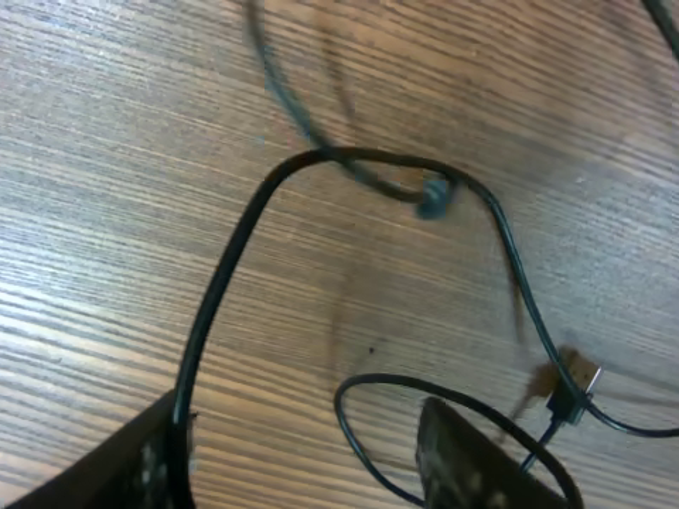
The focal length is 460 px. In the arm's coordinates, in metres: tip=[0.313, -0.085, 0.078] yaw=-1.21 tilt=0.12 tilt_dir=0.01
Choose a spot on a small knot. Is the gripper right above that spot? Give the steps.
Small knot: at (430, 195)
Spot straight below the gripper: (298, 264)
Gap right in the picture ~ 0.049 m
Gap up in the picture ~ 0.028 m
Picture right, in the arm's axes = (cos(yaw), sin(yaw)) = (cos(-1.21), sin(-1.21)) = (0.353, -0.936)
Picture up, in the arm's axes = (-sin(yaw), cos(yaw)) = (0.936, 0.353)
Move = gap right * picture right + gap up * picture up = 0.049 * (0.353, -0.936) + 0.028 * (0.936, 0.353) = (0.044, -0.036) m
Goal = tip + move = (0.313, -0.085) + (0.044, -0.036) = (0.357, -0.121) m
Distance to move = sqrt(0.044**2 + (-0.036)**2) = 0.057 m
Lined up (within 0.02 m)? 0.057 >= 0.02, so no
